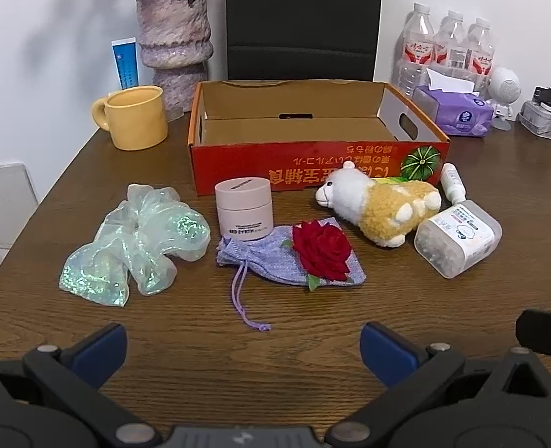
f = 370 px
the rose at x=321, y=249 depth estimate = 12 inches
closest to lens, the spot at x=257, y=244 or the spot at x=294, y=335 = The spot at x=294, y=335
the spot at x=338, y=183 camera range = 16 inches
